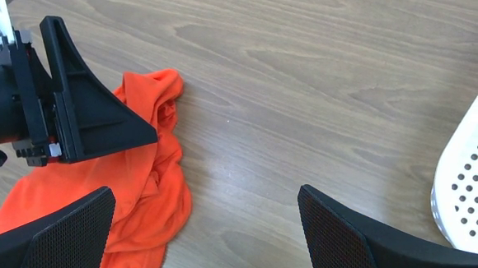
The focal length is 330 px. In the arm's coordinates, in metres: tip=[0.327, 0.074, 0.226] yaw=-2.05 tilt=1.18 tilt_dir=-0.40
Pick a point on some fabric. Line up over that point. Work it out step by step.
Fabric: pixel (145, 178)
Where the gripper would land: (253, 227)
Offset right in the image ≈ -0.097 m
Offset up in the image ≈ 0.045 m
Image right, in the arm's axes = (cos(yaw), sin(yaw)) = (cos(-2.05), sin(-2.05)) = (-0.461, -0.887)
Image up, in the arm's axes = (-sin(yaw), cos(yaw)) = (0.887, -0.461)
Move = offset right × image right + offset up × image up = -0.097 × (-0.461, -0.887) + 0.045 × (0.887, -0.461) = (0.085, 0.065) m
Goal = tip + move = (0.327, 0.074) + (0.085, 0.065) = (0.412, 0.139) m
Length of the move = √(0.085² + 0.065²) = 0.107 m
Already lined up (within 0.02 m)? 0.107 ≥ 0.02, so no
